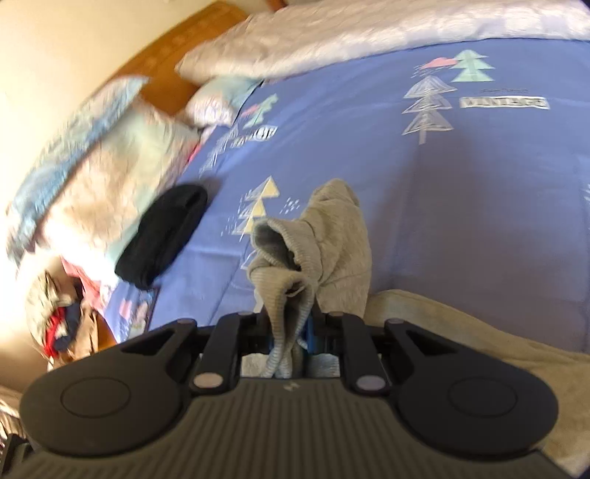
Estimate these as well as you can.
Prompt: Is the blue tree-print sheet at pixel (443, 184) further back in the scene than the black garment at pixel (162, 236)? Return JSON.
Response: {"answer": false}

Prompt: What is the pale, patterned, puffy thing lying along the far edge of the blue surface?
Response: It looks like a bunched-up blanket or quilt.

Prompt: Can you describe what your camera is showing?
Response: My gripper is holding up a greyish-beige piece of cloth over a bed with a blue tree-print sheet, with pillows, a black cloth item and a rolled or bunched light-coloured cover around it.

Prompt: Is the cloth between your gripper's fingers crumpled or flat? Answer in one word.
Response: Crumpled

